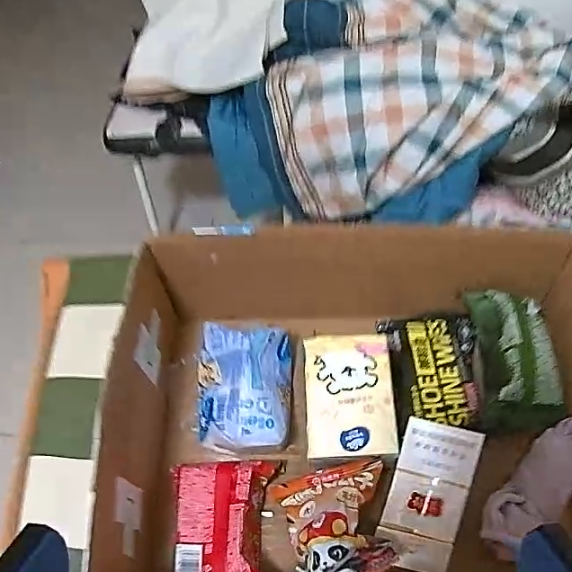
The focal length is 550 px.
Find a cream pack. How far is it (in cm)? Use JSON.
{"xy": [347, 394], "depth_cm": 39.2}
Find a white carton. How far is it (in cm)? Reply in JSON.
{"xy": [429, 491], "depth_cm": 37.4}
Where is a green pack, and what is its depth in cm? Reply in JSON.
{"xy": [514, 361], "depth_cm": 38.0}
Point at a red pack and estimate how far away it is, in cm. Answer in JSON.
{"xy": [215, 533], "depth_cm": 36.1}
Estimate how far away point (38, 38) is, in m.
2.149
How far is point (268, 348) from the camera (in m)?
0.417
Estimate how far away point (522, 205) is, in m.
1.002
